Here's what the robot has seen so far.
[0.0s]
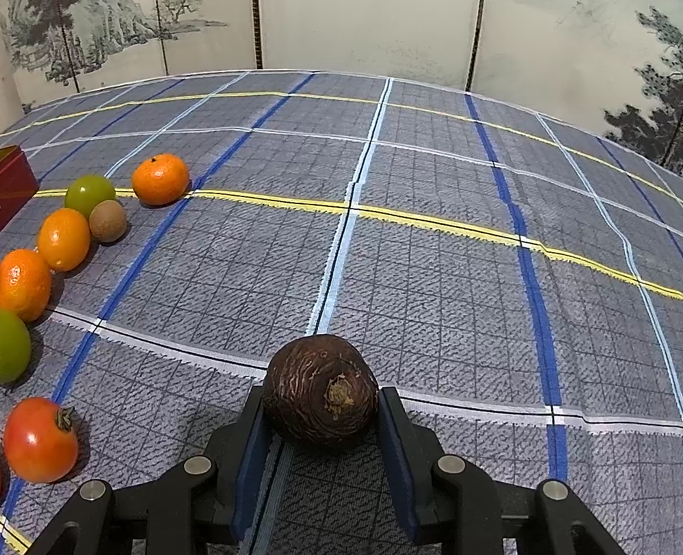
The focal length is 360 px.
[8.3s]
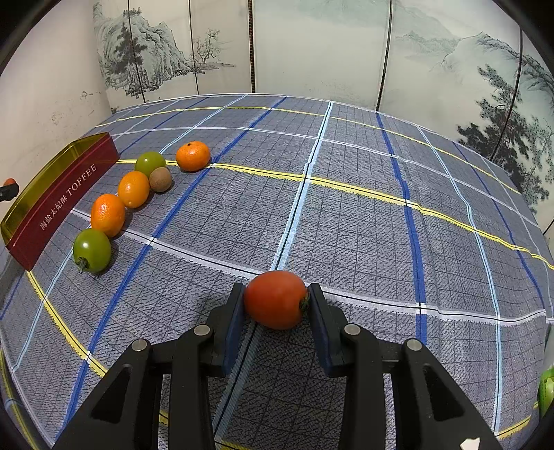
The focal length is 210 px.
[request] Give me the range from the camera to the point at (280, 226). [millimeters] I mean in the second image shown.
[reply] 163
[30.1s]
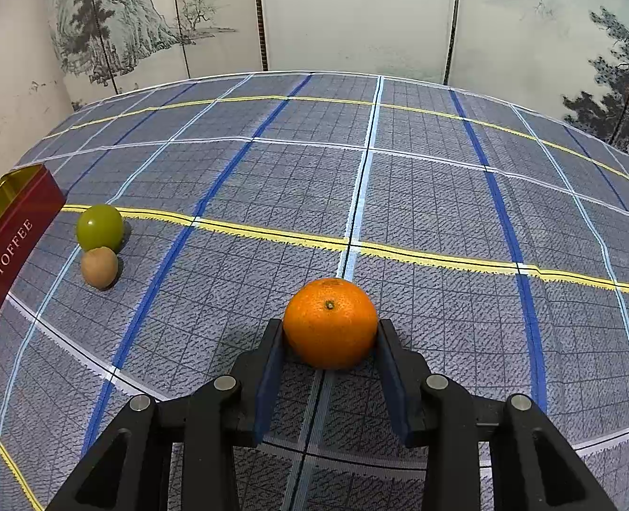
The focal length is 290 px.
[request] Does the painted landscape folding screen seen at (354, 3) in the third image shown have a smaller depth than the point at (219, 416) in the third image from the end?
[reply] No
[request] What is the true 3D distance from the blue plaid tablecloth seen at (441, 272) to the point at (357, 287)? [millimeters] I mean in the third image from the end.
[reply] 44
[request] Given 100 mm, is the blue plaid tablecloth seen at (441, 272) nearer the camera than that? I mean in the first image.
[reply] No
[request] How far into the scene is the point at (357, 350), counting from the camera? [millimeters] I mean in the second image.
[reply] 64
